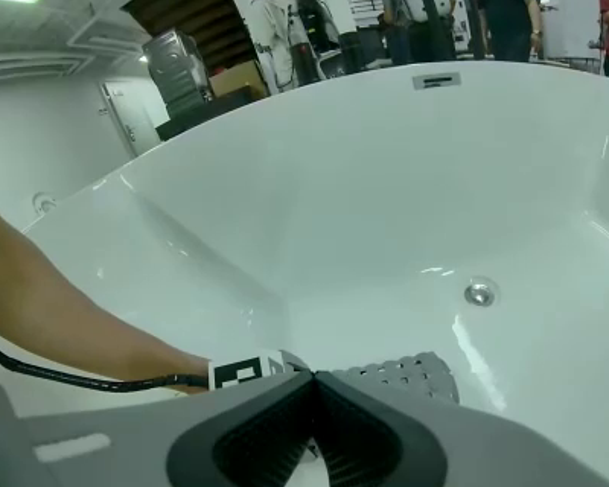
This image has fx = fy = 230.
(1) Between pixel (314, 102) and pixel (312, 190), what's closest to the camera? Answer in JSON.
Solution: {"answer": "pixel (314, 102)"}
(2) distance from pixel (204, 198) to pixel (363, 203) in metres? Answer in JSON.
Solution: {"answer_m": 0.338}
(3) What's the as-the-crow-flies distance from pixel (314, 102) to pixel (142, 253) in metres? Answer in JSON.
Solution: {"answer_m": 0.533}
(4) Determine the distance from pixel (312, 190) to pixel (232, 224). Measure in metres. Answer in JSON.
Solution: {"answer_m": 0.192}
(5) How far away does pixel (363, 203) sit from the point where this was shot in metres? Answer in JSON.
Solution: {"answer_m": 0.473}
